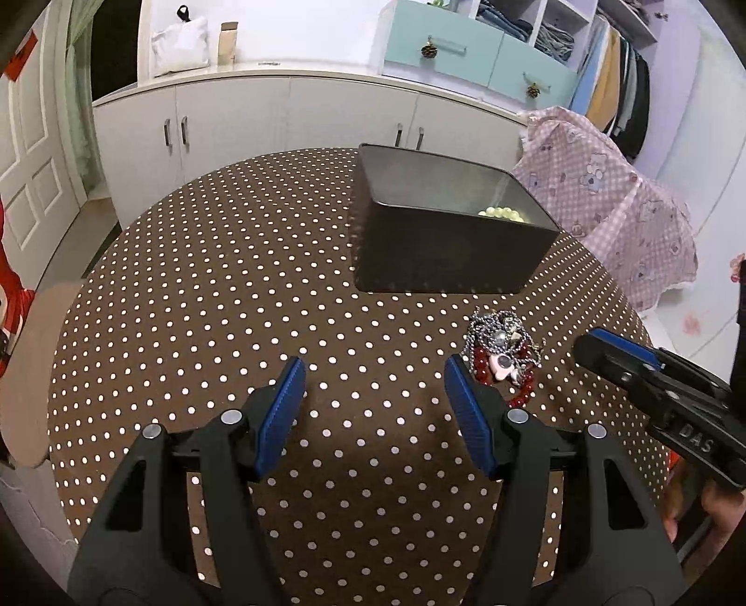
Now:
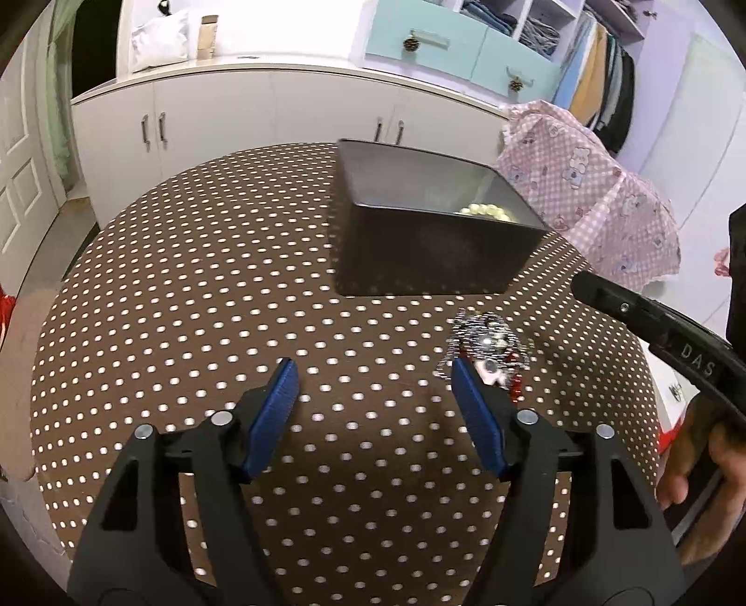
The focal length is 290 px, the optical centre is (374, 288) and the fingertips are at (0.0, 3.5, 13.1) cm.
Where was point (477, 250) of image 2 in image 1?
[493, 250]
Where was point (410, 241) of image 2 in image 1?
[429, 240]
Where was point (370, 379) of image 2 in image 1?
[385, 370]
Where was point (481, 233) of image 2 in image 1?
[497, 234]
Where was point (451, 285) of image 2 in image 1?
[467, 284]
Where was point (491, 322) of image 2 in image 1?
[507, 318]
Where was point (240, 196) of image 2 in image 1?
[265, 197]
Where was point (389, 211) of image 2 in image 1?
[407, 211]
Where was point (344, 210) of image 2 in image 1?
[365, 211]
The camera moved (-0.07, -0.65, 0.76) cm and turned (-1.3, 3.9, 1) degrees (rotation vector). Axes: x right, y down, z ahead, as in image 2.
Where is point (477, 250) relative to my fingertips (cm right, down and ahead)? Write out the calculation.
Same point in image 1: (493, 250)
Lens distortion: small
With the camera's turn undone = (493, 250) rotated by (1.3, -3.9, -1) degrees = (470, 242)
Shift in y = 242 - 250 = -8 px, too small to triangulate
Depth by eye ≈ 17.2 cm
Right of the camera ≈ 6.4 cm
Down from the camera ≈ -2.4 cm
From the fingertips = (right, down, depth) - fingertips = (6.4, -2.4, 17.2) - (0.0, 3.5, 13.1) = (6.4, -5.9, 4.1) cm
Between the fingers? no
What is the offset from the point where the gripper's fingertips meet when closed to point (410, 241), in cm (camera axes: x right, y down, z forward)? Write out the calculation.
Same point in image 1: (429, 240)
Lens distortion: small
With the camera's turn undone = (429, 240) rotated by (1.3, -3.9, -1) degrees = (408, 233)
Shift in y = 233 - 241 = -8 px, too small to triangulate
Depth by eye ≈ 15.5 cm
Right of the camera = (x - centre x) * depth / focal length = (410 - 374) * 15.5 / 290 = 1.9 cm
Down from the camera = (y - centre y) * depth / focal length = (241 - 288) * 15.5 / 290 = -2.5 cm
From the fingertips = (right, down, depth) - fingertips = (1.9, -2.5, 15.5) - (0.0, 3.5, 13.1) = (1.9, -6.0, 2.4) cm
Between the fingers? no
